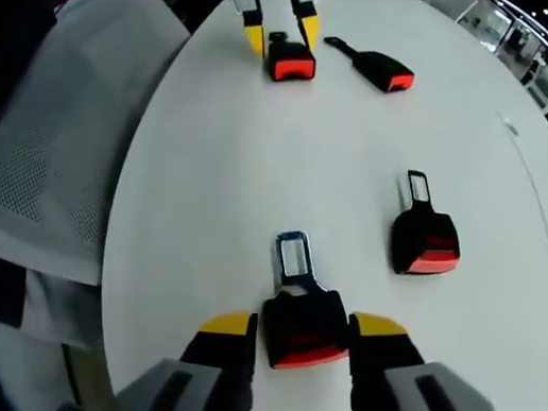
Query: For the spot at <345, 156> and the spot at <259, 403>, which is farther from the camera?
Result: the spot at <345, 156>
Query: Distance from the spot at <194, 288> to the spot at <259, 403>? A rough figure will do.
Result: 4 inches
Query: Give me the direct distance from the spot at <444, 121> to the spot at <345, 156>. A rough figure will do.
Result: 7 inches
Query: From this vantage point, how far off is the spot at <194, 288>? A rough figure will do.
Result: 6 inches
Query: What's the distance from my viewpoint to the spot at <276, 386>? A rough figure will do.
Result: 5 inches
